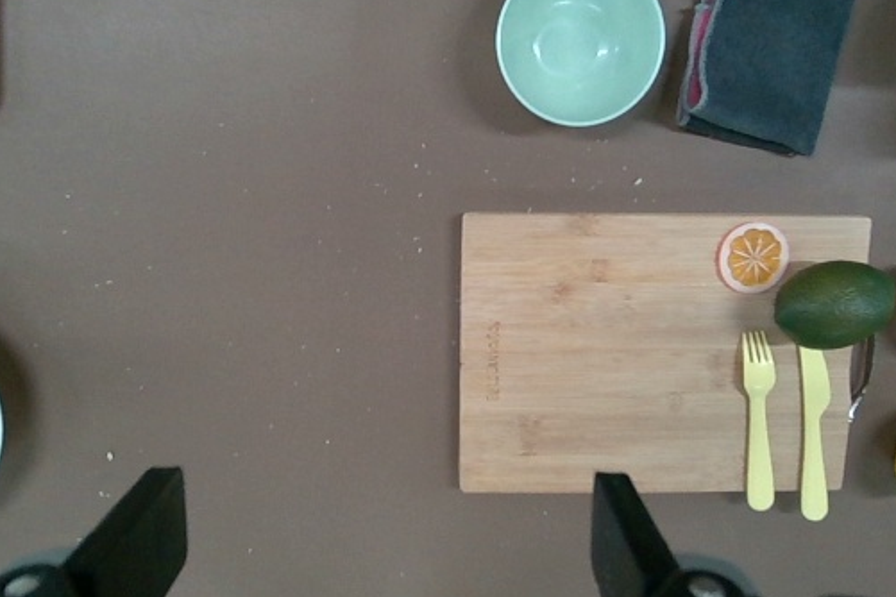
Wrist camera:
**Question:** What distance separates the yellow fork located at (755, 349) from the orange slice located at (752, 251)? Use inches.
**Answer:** About 3.2 inches.

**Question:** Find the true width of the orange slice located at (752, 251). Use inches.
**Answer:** About 2.2 inches.

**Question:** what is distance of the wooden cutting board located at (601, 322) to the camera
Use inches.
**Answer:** About 22.0 inches.

